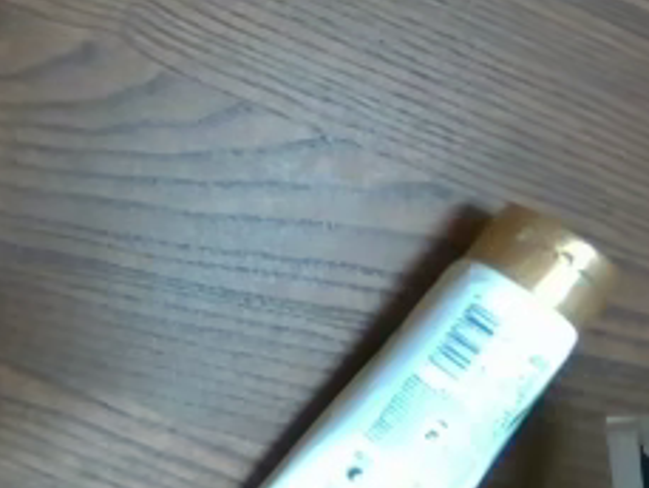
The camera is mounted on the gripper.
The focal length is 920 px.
What's the depth to the spot at (55, 228), in inches? about 12.9 in
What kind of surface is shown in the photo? It is a brownish-grey surface with a wood-grain pattern.
Please report the distance between the lens and the spot at (599, 390). [inches] about 15.6 in
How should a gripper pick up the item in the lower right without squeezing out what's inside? Gently, by the rigid cap.
Along the viewing direction, how far away is the barcode at (469, 344), in inches? about 13.5 in
Looking at this photo, what's the depth of the spot at (384, 228), in inches? about 14.4 in
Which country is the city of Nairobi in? Nairobi is in Kenya.
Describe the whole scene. A white tube or bottle with a shiny gold cap lies at an angle on a wood-grain surface, with blurry print and a barcode on its side. Part of a pale grey object shows at the lower right edge. The rest of the surface is empty.
